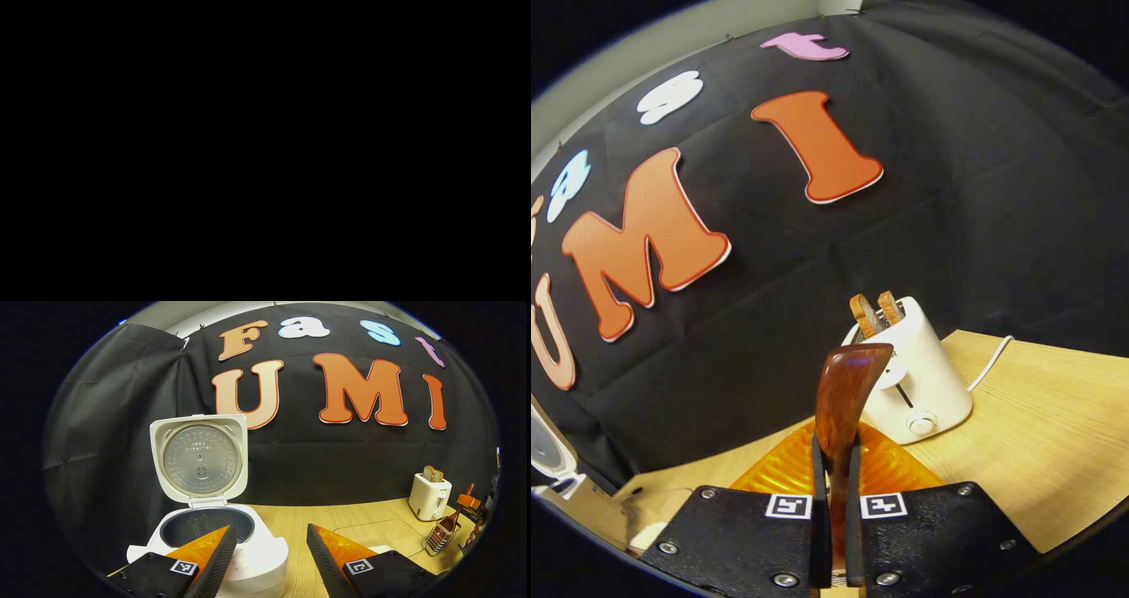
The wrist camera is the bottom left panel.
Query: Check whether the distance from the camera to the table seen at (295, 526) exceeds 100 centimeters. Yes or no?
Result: No
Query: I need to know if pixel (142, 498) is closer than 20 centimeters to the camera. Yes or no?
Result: No
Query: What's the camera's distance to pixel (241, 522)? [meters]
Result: 0.320 meters.
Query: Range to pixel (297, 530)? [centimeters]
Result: 46.0 centimeters.
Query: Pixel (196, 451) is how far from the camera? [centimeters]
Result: Close to 34.4 centimeters.
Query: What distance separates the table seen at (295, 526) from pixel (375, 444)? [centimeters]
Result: About 45.3 centimeters, straight-line.
